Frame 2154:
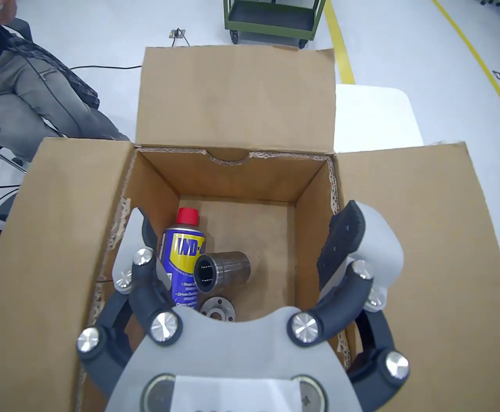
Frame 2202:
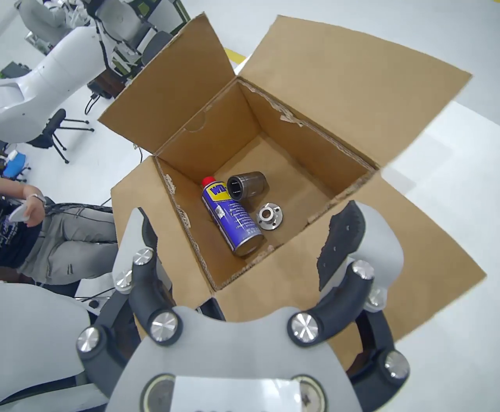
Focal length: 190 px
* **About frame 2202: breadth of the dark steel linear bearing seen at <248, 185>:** 48 millimetres
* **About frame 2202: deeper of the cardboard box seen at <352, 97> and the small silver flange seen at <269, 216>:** The small silver flange
